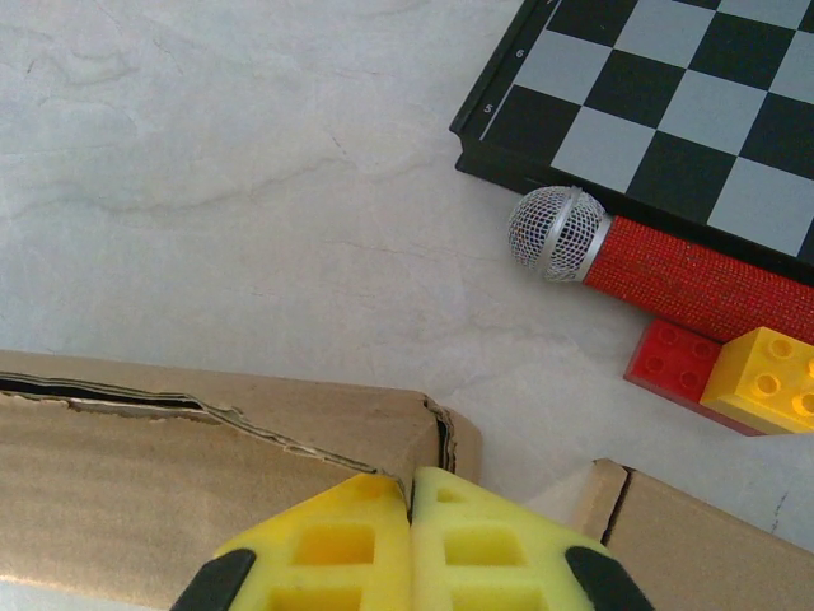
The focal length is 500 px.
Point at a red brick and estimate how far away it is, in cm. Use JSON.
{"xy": [668, 358], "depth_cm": 24.3}
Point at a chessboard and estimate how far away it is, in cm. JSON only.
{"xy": [687, 103], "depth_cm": 25.5}
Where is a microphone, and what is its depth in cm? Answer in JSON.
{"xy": [636, 261], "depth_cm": 23.8}
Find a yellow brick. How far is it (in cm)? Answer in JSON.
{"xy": [763, 383], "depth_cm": 19.8}
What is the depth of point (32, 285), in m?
0.351
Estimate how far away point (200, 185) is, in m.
0.348
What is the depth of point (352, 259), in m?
0.311
